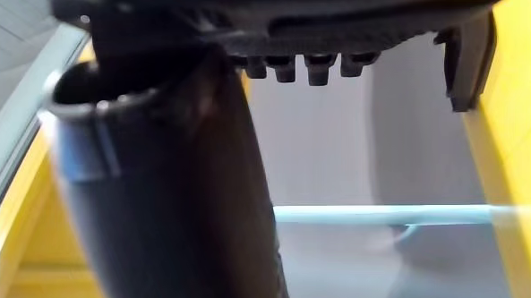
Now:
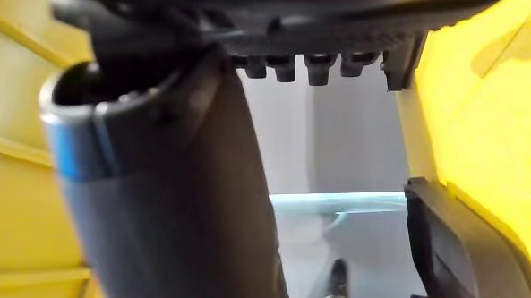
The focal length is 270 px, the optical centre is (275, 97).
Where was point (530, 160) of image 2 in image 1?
out of view
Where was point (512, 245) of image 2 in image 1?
out of view
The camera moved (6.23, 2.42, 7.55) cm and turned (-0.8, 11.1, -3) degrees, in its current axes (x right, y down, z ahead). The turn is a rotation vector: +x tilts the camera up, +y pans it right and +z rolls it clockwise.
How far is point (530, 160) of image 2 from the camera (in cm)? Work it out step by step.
Same point in image 1: out of view, so can't triangulate
Depth by eye ≈ 12.0 cm
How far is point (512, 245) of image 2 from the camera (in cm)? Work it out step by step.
Same point in image 1: out of view, so can't triangulate
Depth by eye ≈ 12.9 cm
